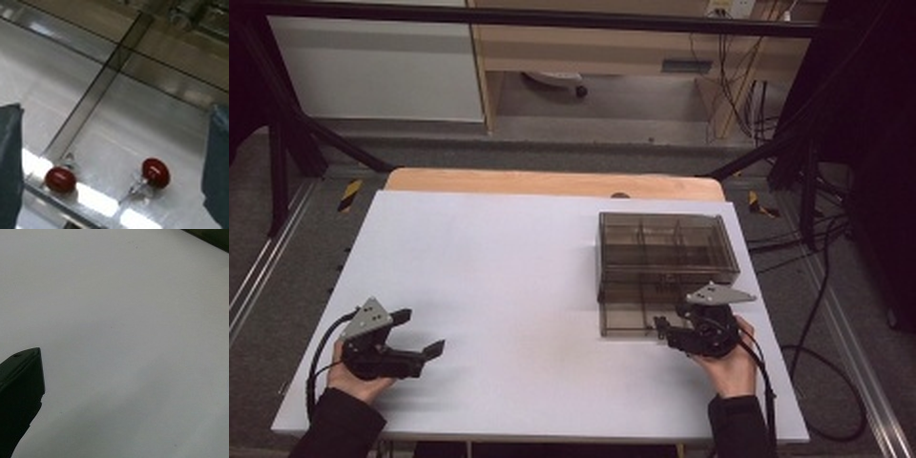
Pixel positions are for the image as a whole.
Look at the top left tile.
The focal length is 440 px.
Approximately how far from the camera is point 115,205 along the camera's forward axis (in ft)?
0.502

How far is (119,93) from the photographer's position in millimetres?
176

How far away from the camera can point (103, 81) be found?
0.545 ft

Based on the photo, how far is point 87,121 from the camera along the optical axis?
0.169 metres

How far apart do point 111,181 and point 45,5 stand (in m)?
0.075

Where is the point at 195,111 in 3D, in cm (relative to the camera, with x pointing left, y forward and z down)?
(-3.1, 17.2, -0.1)

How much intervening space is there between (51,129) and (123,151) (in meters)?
0.029

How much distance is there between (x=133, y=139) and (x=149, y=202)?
2.5 cm

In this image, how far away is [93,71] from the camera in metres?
0.181

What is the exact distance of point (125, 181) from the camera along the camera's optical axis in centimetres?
15.7

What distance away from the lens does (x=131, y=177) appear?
0.519ft

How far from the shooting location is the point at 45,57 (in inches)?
7.24

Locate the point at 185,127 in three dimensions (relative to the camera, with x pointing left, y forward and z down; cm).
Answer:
(-2.7, 16.9, 0.5)

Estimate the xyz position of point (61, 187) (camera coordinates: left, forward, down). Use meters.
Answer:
(0.018, 0.147, 0.025)

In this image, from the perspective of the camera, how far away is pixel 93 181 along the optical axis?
0.515 feet

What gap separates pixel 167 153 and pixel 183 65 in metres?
0.033
